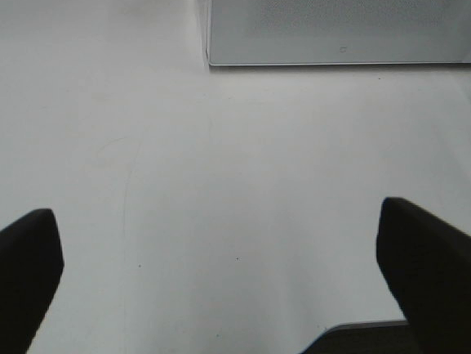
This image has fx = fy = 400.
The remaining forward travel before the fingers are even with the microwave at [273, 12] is 395 mm.
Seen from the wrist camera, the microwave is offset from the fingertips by 68 mm to the right.
